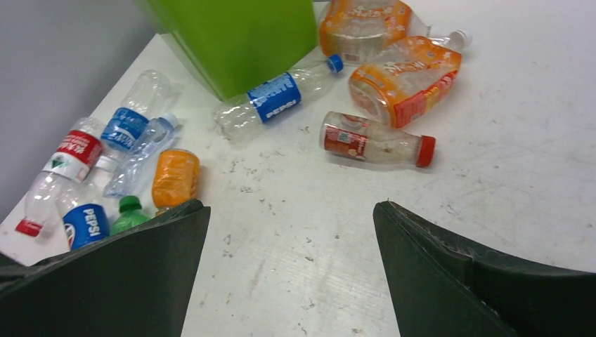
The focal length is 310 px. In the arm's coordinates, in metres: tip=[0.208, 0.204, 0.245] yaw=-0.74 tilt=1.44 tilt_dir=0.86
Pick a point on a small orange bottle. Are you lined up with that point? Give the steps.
Small orange bottle: at (174, 189)
Spot straight below the gripper: (350, 293)
Error right in the image ≈ -0.235 m
Error up in the image ≈ 0.147 m
Image right, in the arm's axes = (cos(yaw), sin(yaw)) = (cos(-0.74), sin(-0.74)) = (0.738, -0.674)
Image up, in the arm's axes = (-sin(yaw), cos(yaw)) = (0.674, 0.738)
Move = error right · image right + error up · image up = -0.235 · (0.738, -0.674) + 0.147 · (0.674, 0.738) = (-0.074, 0.267) m
Goal = tip + move = (0.208, 0.204) + (-0.074, 0.267) = (0.134, 0.471) m
Length of the move = √((-0.074)² + 0.267²) = 0.277 m
Lined up (within 0.02 m)? 0.277 ≥ 0.02, so no
